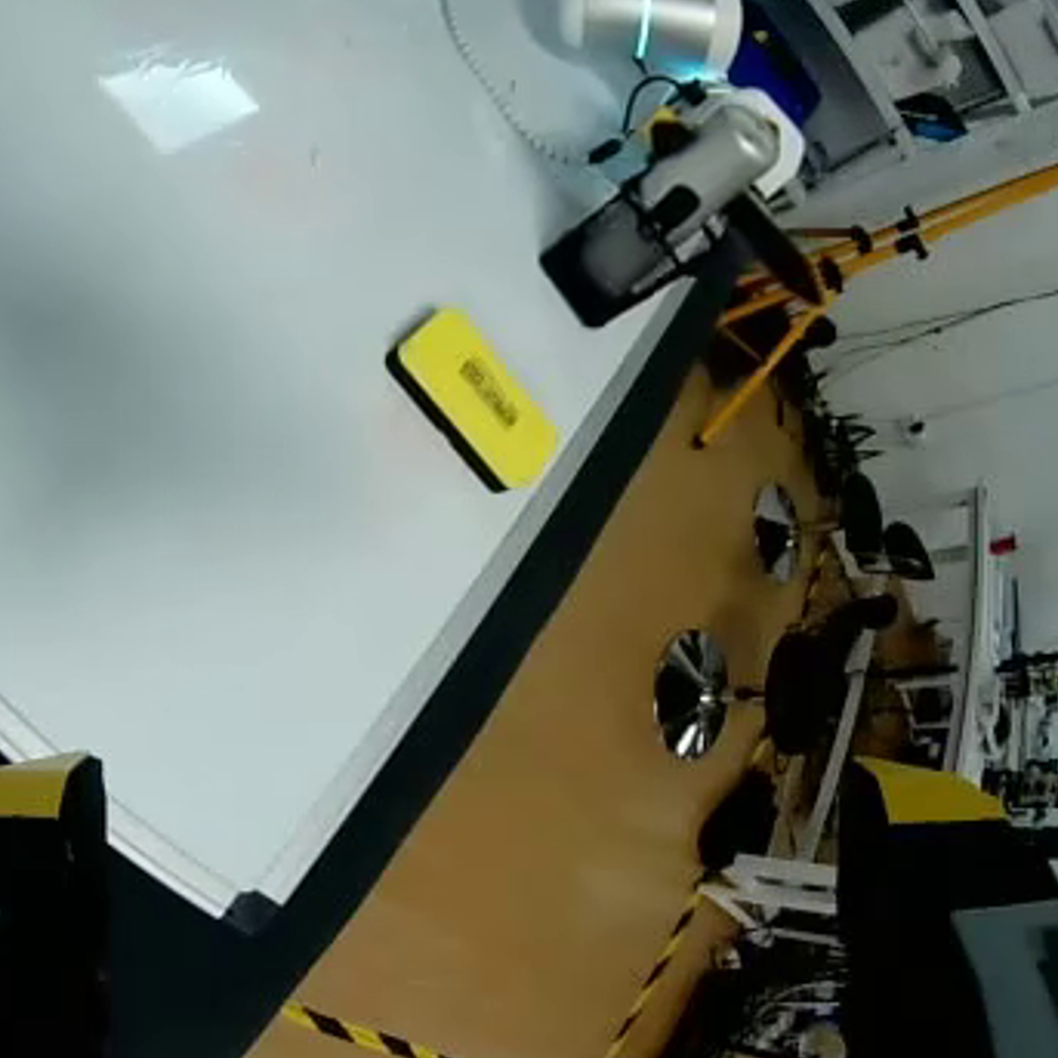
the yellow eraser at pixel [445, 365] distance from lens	36 centimetres
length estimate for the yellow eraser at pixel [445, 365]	11 centimetres
